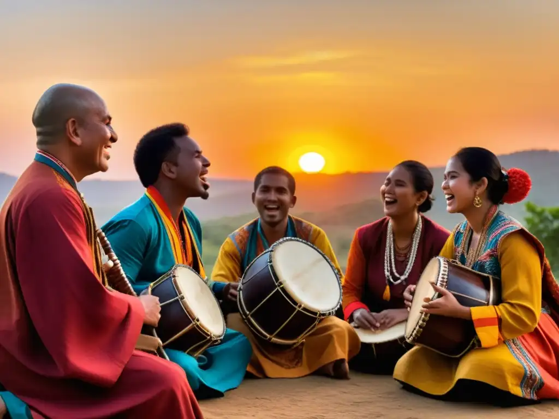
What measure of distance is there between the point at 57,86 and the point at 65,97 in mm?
93

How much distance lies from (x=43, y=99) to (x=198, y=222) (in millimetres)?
2185

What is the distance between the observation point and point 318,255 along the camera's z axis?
550 cm

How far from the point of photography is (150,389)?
3.30 meters

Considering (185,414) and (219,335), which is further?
(219,335)

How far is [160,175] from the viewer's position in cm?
527

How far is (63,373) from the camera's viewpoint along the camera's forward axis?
3143mm

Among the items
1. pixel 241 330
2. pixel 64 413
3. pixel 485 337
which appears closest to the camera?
pixel 64 413

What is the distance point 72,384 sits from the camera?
3.26 meters

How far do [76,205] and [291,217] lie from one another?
3.14 m

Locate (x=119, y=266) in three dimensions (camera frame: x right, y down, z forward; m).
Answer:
(-0.82, 0.29, 3.79)

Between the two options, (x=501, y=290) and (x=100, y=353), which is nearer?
(x=100, y=353)

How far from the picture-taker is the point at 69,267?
3197mm

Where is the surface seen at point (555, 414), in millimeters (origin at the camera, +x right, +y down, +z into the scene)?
(1670, 1243, 4457)

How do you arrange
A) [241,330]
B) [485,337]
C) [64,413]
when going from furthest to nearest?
[241,330] → [485,337] → [64,413]

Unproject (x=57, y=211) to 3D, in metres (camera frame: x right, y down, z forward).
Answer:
(-0.98, 0.01, 3.24)

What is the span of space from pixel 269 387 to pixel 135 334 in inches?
82.1

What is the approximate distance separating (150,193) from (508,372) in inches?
105

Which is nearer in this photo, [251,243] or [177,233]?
[177,233]

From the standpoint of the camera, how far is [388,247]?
6.04 meters

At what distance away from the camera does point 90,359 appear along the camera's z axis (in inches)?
126

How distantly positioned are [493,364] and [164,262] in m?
2.24

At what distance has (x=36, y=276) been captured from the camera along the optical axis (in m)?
3.19
